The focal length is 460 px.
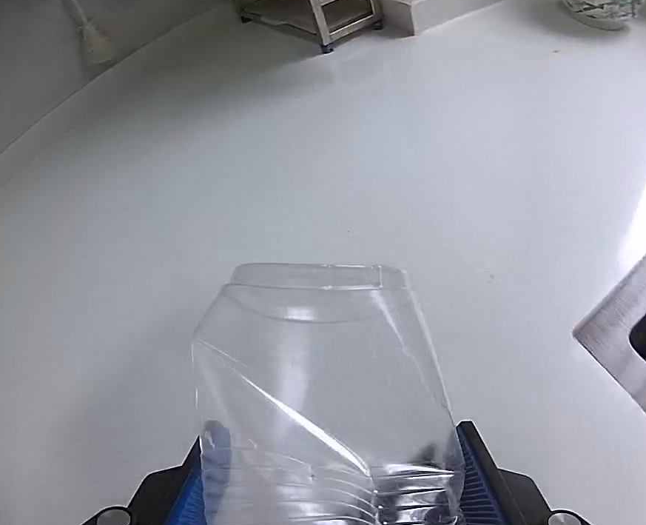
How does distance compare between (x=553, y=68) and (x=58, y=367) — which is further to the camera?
(x=553, y=68)

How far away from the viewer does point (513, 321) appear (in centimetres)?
23.3

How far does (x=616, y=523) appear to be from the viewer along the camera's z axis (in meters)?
0.156

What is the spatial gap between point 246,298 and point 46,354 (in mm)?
257

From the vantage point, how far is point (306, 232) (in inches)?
12.10

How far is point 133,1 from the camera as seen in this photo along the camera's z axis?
0.495m

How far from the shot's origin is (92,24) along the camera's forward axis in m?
0.479

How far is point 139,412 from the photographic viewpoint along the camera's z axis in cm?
25.6

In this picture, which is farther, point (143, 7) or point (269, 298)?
point (143, 7)

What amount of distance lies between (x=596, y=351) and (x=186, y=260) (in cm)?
27.4

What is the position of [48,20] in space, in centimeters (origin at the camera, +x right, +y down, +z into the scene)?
(-34.7, -32.4, 44.5)

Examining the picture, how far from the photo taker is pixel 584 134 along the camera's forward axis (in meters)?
0.307

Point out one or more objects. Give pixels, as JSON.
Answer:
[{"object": "crumpled clear plastic cup", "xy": [329, 453]}]

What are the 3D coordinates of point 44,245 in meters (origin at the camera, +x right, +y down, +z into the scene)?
(-0.277, -0.026, 0.395)

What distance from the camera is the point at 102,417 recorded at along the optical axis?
10.28 inches

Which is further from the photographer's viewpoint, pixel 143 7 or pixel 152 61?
pixel 152 61

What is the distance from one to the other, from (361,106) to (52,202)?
34.0cm

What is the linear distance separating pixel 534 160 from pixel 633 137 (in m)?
0.100
